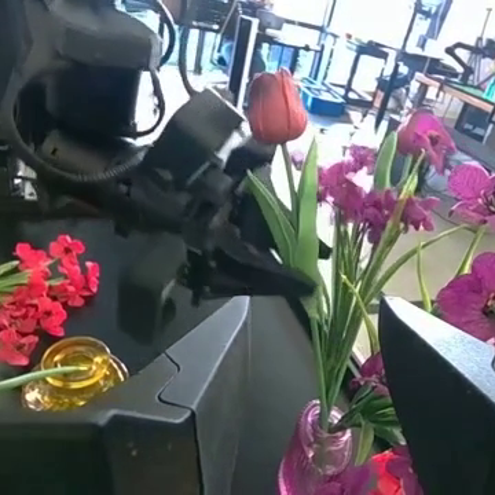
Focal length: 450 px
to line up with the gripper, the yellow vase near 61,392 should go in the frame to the right.
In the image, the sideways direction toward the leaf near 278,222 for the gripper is left.
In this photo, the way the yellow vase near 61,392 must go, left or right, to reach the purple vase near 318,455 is right.
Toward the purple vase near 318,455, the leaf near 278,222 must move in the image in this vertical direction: down.
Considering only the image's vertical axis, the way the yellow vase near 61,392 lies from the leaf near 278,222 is down.
